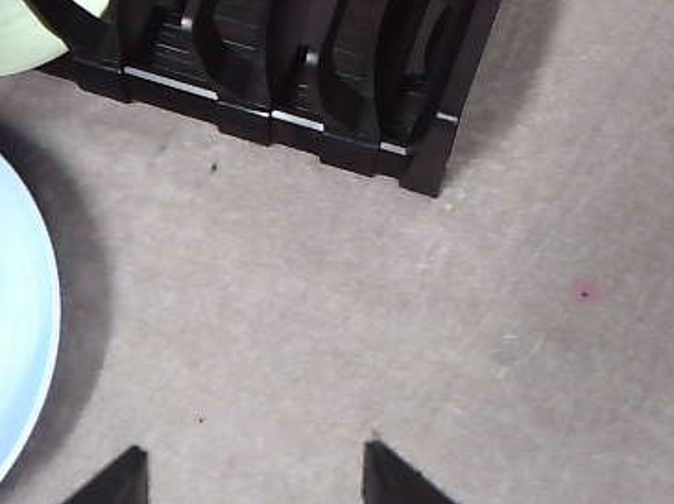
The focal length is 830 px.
Q: For a straight-on approach to the black plate rack seen at <296, 8>, what lateral and vertical repositioning does the gripper need first? [centimetres]
A: 1.9 cm to the right, then 4.9 cm up.
Q: In gripper-forward terms, how far away is the black plate rack seen at <296, 8> from the tips? [centimetres]
A: 26.6 cm.
